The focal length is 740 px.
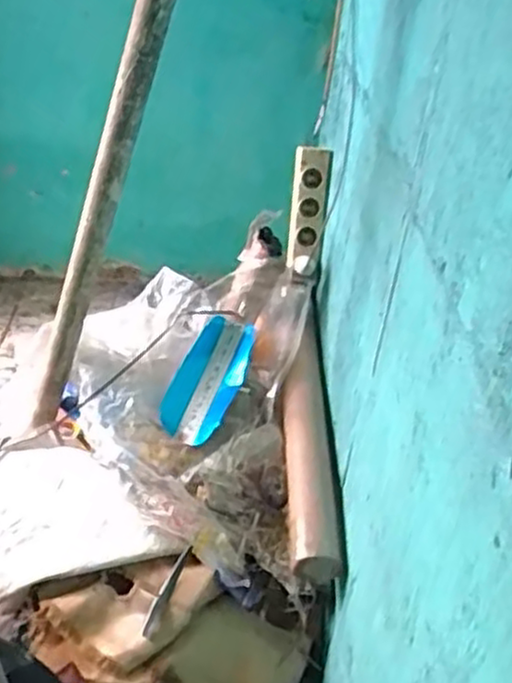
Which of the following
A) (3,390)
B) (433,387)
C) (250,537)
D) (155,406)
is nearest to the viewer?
(433,387)

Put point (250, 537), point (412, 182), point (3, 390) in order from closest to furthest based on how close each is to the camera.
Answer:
1. point (412, 182)
2. point (250, 537)
3. point (3, 390)

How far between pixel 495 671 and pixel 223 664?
659 millimetres

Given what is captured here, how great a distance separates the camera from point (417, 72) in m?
0.897

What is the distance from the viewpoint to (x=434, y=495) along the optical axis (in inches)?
26.48

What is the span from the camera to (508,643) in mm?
480

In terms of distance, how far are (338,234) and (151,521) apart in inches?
21.91

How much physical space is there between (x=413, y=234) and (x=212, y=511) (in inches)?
21.12

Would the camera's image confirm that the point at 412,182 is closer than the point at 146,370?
Yes

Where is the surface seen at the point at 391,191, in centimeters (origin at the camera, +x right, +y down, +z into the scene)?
(16.3, -18.1, 91.7)

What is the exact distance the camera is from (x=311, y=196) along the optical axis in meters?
1.430

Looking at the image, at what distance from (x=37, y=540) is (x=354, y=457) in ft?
1.766

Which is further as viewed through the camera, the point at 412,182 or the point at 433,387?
the point at 412,182

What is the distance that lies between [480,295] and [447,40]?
349 mm

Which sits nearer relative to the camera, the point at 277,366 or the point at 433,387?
the point at 433,387

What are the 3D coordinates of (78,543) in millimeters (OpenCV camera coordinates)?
(-285, 326, 1151)

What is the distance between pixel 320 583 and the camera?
3.438 ft

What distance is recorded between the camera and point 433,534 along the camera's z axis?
0.662 meters

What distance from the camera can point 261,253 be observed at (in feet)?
4.304

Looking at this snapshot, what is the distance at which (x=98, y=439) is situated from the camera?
118.5cm

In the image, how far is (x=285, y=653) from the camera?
1101 mm

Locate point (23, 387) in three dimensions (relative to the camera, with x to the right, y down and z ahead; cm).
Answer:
(-63.3, 12.8, 195.8)

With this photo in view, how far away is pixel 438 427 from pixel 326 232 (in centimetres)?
73.8
